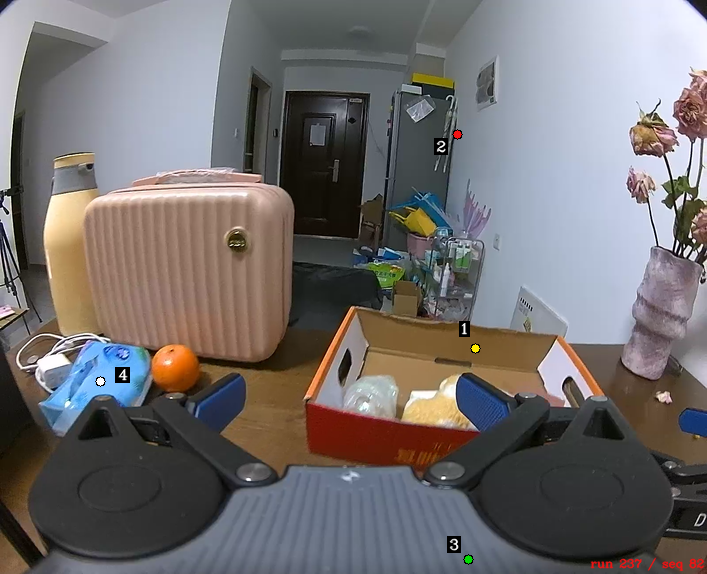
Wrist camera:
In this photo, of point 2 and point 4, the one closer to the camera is point 4.
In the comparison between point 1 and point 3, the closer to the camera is point 3.
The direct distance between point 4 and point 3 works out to 36.9 cm.
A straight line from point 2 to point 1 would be 259.1 cm long.
